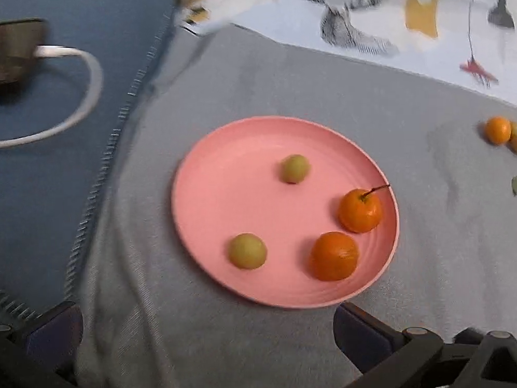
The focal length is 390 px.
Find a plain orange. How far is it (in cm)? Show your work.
Location: (334, 256)
Opposite edges: (331, 281), (337, 231)
Size in the image = sqrt((337 - 331)^2 + (281 - 231)^2) = 50 px
Real size: about 4.1 cm
Depth = focal length * real size / size in the image = 390 * 4.1 / 50 = 32.0 cm
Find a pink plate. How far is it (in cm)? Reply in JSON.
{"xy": [237, 187], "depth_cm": 35.2}
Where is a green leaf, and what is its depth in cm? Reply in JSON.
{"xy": [515, 184], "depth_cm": 37.1}
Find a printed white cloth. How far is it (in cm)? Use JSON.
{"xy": [377, 16], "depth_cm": 54.0}
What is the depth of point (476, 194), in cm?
36.4
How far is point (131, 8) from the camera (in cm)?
36.1
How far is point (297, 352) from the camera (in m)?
0.28
